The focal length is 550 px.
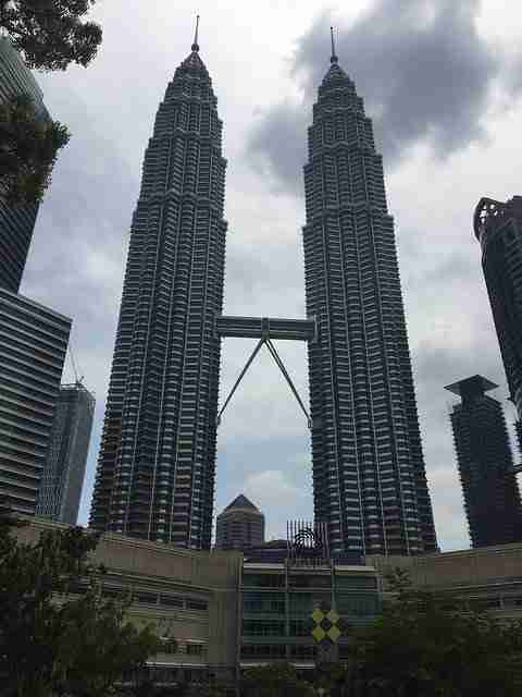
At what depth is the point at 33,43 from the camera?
21.1 meters

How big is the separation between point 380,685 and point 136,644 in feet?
38.9

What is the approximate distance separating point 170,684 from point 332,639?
63.6m

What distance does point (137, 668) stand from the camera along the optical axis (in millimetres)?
28875

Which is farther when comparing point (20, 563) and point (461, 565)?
point (461, 565)

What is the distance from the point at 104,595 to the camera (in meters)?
68.8

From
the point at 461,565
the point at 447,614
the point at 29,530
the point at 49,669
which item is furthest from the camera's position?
the point at 461,565

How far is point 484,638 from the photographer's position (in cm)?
2122

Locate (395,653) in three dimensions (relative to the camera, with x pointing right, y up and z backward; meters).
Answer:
(5.15, -11.69, -21.22)

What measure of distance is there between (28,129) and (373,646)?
77.8ft

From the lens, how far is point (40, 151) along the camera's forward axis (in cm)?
2025

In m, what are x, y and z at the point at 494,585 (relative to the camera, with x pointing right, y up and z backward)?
(31.49, -31.93, -74.75)

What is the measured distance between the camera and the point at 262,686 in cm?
5216

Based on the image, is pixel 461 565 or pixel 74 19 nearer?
pixel 74 19

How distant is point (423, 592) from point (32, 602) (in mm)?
16578

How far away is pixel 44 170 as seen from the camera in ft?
67.7

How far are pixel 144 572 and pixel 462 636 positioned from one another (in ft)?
200

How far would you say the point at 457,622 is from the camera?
22.5 metres

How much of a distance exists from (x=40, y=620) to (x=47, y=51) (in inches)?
835

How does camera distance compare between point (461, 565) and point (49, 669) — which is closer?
point (49, 669)

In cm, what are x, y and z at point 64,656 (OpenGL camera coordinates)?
(-660, -1033, -1861)

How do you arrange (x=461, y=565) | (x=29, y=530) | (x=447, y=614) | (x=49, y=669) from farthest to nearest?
1. (x=461, y=565)
2. (x=29, y=530)
3. (x=447, y=614)
4. (x=49, y=669)

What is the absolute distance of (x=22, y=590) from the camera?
20.1m
